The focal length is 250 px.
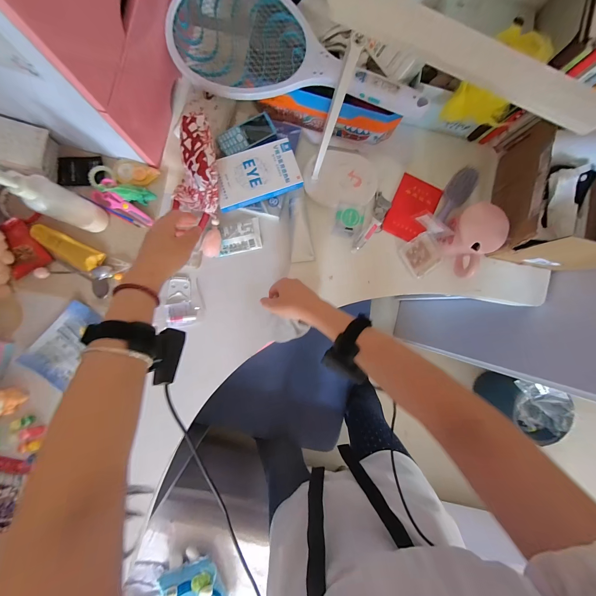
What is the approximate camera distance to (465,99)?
46.1 centimetres

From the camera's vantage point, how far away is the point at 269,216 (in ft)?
1.708

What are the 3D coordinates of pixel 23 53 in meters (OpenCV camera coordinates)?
(-0.327, -0.292, 0.299)

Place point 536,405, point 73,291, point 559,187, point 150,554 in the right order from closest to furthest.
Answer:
point 559,187
point 73,291
point 150,554
point 536,405

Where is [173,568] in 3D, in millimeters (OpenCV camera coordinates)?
(-343, 749, 694)

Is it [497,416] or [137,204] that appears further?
[137,204]

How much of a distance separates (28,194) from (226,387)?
0.926 m

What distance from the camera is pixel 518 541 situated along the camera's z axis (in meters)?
0.200

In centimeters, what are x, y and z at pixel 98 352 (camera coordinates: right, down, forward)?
(-19.9, 5.5, 25.0)

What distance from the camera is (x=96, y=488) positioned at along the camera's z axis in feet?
0.646

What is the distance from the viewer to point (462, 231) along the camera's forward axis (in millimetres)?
482

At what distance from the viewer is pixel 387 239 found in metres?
0.551

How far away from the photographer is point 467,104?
46.5cm

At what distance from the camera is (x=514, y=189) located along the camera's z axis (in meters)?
0.501

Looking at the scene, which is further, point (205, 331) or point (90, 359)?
point (205, 331)

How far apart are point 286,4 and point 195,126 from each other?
0.294 metres

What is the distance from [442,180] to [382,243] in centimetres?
23.8

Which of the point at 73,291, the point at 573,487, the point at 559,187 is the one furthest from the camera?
the point at 73,291

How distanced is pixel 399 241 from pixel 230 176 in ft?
1.237

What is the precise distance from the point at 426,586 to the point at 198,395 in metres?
0.458

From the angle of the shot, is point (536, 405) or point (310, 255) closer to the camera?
point (310, 255)

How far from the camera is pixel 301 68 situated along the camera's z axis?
453mm

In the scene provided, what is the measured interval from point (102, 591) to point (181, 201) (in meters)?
0.541
